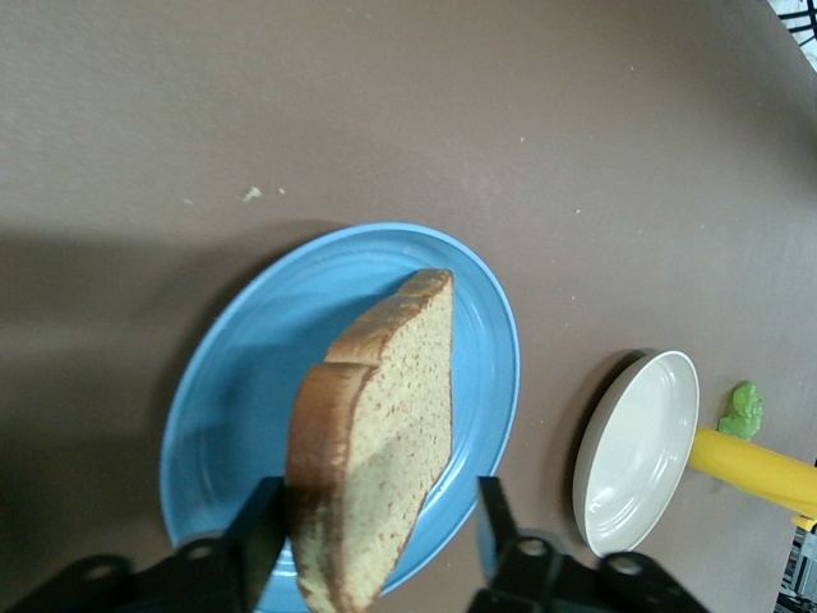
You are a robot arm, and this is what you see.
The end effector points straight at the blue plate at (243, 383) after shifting 6.0 centimeters left and 2.9 centimeters up.
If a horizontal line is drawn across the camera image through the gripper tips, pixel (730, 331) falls above it.
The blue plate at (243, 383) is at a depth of 20.4 centimeters.
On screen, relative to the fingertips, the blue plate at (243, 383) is higher.
